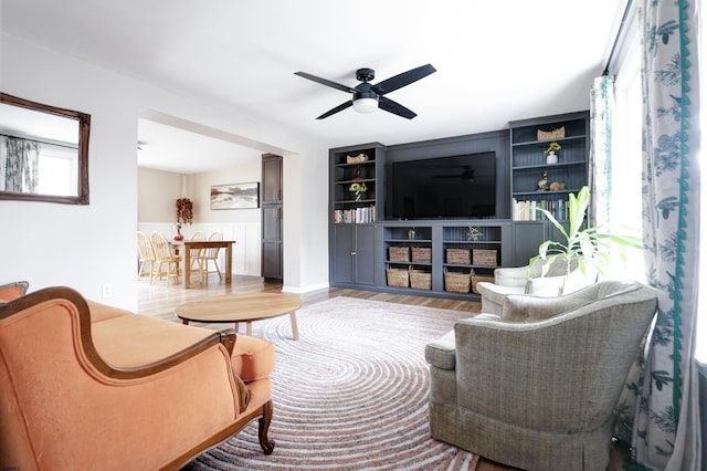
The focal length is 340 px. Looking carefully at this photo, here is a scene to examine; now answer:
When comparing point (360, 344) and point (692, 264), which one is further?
point (360, 344)

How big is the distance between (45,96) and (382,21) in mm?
2597

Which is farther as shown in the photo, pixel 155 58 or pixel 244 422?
pixel 155 58

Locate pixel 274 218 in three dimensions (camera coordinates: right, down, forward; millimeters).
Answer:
(-1454, -315, 6223)

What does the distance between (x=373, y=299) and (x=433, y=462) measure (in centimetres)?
335

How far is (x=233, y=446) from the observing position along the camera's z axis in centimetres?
149

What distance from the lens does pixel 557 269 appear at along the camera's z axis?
3.17 m

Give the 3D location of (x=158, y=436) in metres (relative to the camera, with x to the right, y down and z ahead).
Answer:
(-0.57, 0.59, 1.00)

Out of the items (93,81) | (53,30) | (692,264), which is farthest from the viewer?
(93,81)

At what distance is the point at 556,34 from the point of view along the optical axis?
2393mm

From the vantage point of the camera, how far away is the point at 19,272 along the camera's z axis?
245 centimetres

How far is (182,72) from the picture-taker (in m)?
2.98

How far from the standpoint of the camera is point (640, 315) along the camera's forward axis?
1.18 m

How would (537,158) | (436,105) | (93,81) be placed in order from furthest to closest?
(537,158) → (436,105) → (93,81)

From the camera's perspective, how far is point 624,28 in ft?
7.38

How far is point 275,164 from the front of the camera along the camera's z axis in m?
6.14

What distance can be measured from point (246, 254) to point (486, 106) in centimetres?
552

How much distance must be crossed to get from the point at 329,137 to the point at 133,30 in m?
2.96

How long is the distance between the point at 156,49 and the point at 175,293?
3511 mm

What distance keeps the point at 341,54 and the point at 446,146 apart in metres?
2.87

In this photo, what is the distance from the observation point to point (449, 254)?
4820mm

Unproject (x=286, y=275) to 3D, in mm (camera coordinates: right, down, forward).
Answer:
(-1039, 627, 5258)

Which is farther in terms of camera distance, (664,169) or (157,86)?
(157,86)
